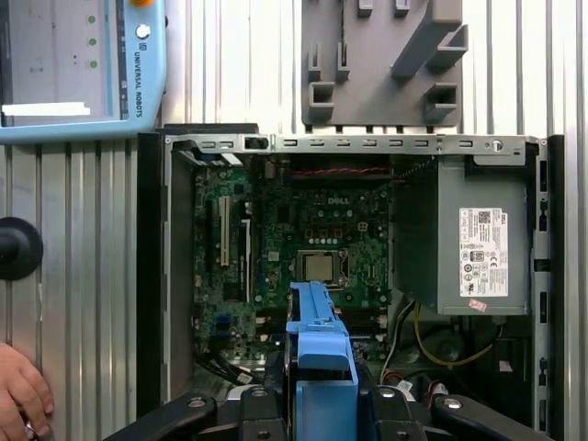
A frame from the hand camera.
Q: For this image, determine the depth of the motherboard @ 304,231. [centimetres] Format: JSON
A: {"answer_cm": 45.5}
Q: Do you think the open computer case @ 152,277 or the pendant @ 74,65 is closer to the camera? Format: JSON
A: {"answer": "open computer case"}
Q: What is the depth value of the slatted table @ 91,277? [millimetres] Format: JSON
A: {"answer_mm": 476}
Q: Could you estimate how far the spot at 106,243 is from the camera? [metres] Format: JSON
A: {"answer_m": 0.476}
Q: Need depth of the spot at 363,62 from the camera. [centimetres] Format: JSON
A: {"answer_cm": 46.6}
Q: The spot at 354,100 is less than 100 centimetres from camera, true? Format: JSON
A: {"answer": true}
